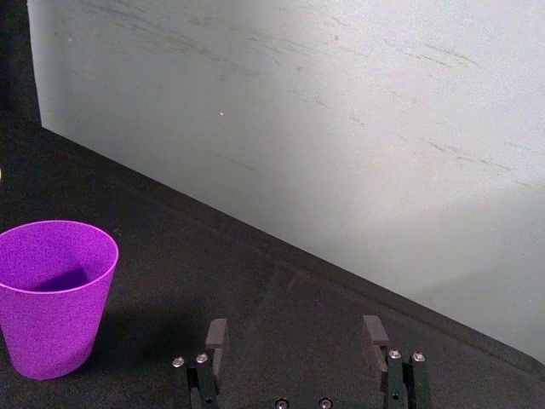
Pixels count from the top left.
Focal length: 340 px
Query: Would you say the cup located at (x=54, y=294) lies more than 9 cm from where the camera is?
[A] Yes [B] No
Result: [A]
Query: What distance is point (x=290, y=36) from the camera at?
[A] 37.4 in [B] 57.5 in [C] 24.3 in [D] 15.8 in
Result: [C]
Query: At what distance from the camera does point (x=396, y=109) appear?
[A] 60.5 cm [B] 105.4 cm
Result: [A]
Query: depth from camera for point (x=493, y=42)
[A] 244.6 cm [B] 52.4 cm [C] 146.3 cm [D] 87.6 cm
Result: [B]
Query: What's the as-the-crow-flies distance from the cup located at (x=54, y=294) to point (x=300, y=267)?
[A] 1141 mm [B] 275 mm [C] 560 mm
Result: [B]
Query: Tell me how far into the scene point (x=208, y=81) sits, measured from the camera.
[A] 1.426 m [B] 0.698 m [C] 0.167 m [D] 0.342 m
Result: [B]
